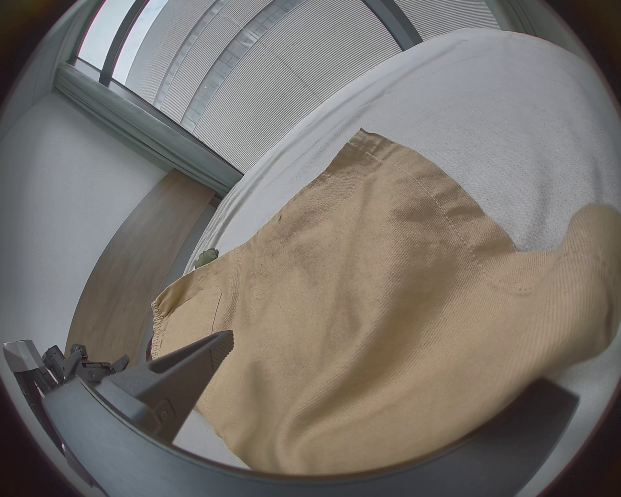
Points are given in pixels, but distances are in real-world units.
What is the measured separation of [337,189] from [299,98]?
100.5cm

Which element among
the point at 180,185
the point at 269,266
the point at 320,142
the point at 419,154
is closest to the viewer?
the point at 419,154

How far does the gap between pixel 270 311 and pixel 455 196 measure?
0.463 ft

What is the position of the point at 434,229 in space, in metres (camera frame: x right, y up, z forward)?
(0.062, 0.010, 0.072)

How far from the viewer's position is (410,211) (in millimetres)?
81

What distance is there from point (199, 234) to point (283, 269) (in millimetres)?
1152

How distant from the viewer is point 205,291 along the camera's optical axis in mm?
214

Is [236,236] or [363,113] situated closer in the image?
[363,113]

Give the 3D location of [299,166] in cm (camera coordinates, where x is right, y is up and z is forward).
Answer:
(-1.9, 14.5, 27.7)

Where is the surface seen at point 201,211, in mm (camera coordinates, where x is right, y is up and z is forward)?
(-763, 269, 1044)

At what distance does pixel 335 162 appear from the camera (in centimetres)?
14.8

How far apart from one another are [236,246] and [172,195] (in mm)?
1060

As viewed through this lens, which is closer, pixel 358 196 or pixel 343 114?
pixel 358 196

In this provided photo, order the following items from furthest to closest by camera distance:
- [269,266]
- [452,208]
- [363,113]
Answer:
[363,113] > [269,266] > [452,208]

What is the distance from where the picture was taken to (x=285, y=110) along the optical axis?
2.635 ft

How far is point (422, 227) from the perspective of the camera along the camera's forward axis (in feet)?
0.240

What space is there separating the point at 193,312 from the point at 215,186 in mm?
1215

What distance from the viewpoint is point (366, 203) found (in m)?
0.105

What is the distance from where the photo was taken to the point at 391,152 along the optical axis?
0.111 meters

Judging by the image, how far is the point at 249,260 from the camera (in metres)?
0.186

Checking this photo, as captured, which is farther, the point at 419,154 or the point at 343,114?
the point at 343,114

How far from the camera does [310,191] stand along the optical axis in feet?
0.554

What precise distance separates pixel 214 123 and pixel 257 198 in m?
0.997
